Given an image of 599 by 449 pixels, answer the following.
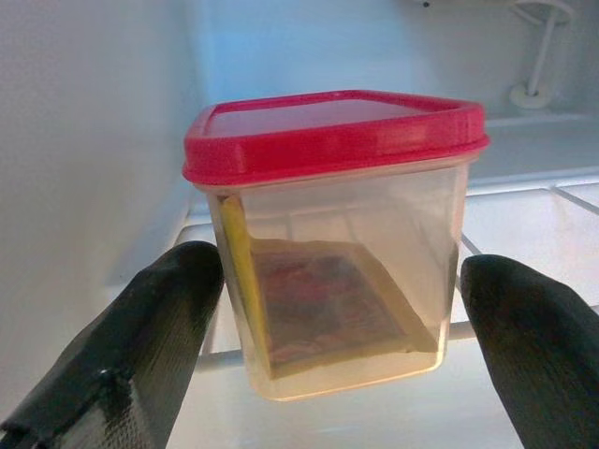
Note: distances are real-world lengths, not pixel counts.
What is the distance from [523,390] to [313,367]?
0.049 m

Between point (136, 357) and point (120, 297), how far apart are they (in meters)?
0.015

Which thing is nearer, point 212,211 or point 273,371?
point 212,211

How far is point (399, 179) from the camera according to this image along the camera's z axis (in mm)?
76

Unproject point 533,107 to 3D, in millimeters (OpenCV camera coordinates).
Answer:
(197, -97, 324)

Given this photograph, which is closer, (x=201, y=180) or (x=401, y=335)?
(x=201, y=180)

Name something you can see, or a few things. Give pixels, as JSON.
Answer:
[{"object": "clear plastic container", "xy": [338, 253]}]

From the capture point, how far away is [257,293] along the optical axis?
8.9 centimetres

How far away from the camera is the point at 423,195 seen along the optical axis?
79 millimetres

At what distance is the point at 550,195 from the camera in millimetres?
208

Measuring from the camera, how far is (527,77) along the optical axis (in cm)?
32.2

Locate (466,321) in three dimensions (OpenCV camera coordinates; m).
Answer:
(0.050, 0.031, 0.117)

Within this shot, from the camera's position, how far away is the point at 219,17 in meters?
0.284

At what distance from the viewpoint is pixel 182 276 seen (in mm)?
81

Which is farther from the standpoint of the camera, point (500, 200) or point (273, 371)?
point (500, 200)

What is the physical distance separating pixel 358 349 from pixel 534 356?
4.2 cm

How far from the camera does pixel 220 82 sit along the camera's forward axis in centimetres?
30.4

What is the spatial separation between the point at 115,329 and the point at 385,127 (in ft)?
0.189
